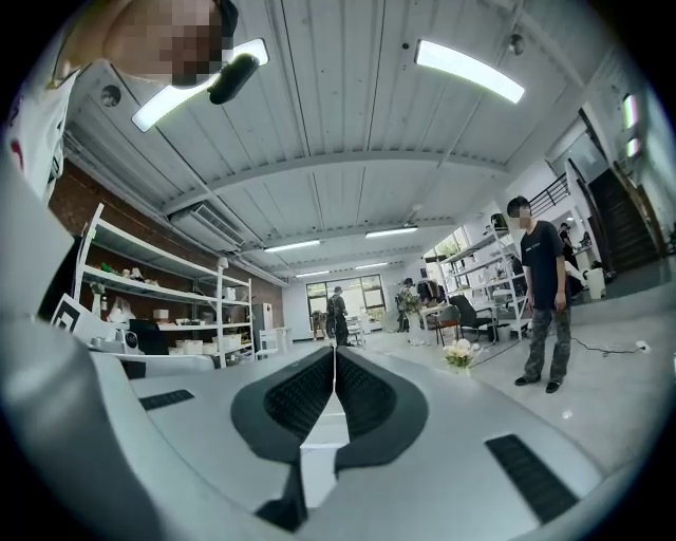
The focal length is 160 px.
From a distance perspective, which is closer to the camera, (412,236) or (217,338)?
(217,338)

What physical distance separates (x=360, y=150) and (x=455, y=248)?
826.2 centimetres

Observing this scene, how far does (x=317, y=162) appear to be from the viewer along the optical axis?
2.558 metres

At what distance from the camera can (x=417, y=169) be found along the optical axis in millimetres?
3165

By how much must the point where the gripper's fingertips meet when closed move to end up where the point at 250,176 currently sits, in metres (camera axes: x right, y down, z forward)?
(-1.608, -1.699, 2.422)

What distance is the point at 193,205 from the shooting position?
270.7 cm

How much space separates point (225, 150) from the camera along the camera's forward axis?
6.791ft

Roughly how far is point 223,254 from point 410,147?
19.826 feet

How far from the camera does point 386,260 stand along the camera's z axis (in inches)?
313.44

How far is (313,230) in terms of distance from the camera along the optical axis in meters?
5.326

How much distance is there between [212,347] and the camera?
278.6 cm

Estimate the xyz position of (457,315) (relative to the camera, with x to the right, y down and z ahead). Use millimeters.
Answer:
(3362, 1391, 3800)

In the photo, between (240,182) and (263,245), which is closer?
(240,182)

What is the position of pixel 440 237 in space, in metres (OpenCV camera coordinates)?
(4.717, -1.326, 6.590)

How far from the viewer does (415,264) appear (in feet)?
26.718

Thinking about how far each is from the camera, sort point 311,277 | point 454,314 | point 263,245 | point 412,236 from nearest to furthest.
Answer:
point 454,314 → point 263,245 → point 412,236 → point 311,277

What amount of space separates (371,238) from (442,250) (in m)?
4.689

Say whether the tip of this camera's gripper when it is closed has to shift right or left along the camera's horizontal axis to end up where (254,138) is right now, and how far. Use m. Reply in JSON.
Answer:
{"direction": "left", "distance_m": 1.375}

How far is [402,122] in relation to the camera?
206.3cm

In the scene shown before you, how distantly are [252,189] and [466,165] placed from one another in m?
4.730

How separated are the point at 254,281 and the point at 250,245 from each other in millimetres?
2323

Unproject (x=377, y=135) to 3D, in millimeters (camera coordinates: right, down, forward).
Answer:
(696, -2309, 2342)

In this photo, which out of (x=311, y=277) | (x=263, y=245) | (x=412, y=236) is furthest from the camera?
(x=311, y=277)

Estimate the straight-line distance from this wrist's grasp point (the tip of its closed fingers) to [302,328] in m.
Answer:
8.211

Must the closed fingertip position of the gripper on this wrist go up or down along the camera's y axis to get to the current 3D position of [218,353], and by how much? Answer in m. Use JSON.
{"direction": "down", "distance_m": 1.929}

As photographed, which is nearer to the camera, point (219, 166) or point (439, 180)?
point (219, 166)

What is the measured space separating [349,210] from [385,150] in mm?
2069
